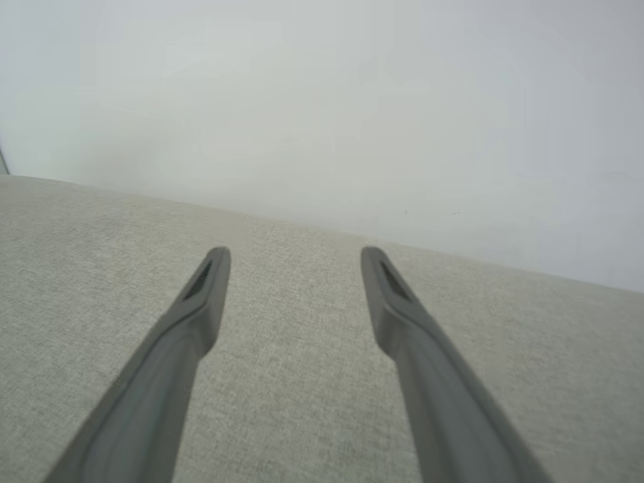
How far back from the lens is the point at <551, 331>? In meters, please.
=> around 0.238 meters
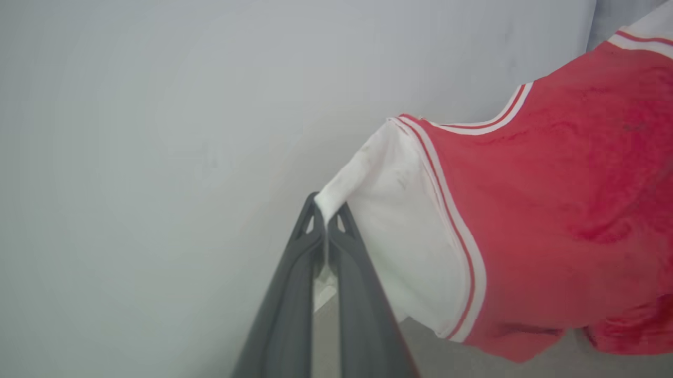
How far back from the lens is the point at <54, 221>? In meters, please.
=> around 0.326 meters
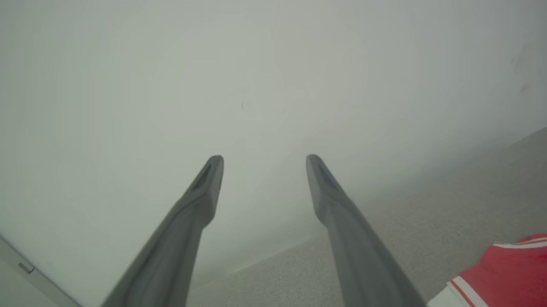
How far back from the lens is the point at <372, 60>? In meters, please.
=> around 0.455 meters
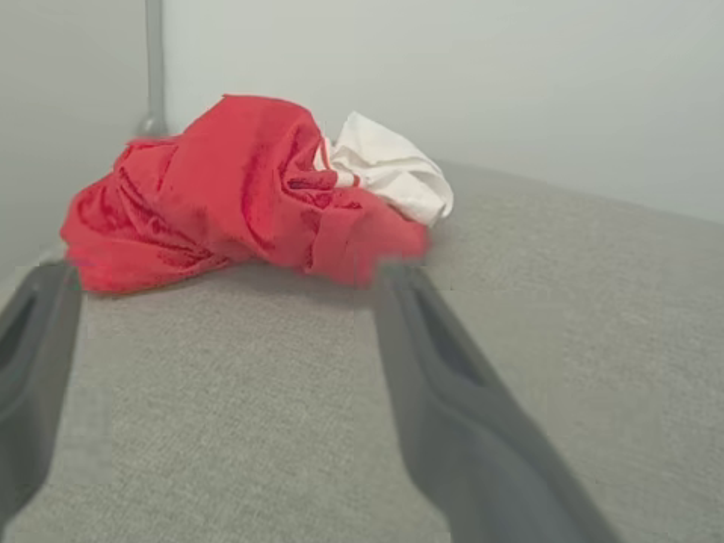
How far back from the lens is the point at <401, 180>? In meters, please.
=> around 0.386 meters
